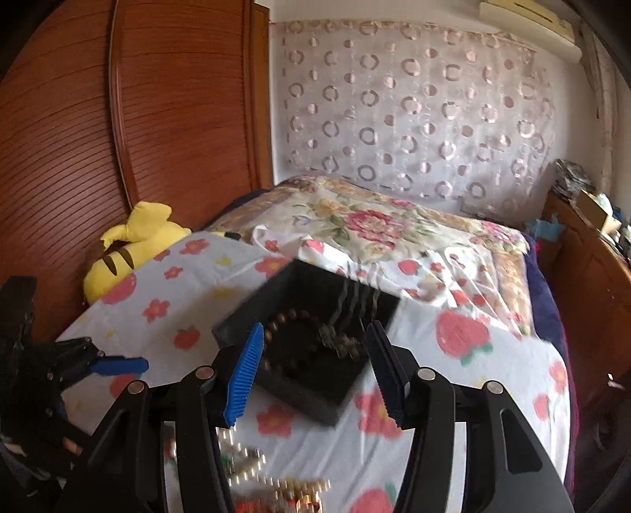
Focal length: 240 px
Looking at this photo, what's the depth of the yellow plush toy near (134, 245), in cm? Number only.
56.1
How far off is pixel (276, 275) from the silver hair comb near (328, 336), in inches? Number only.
3.2
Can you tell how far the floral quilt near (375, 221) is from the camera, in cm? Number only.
103.4
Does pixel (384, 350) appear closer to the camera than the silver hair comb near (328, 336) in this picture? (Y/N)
Y
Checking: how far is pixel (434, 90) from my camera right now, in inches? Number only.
49.6
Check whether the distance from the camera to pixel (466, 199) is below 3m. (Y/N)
Y
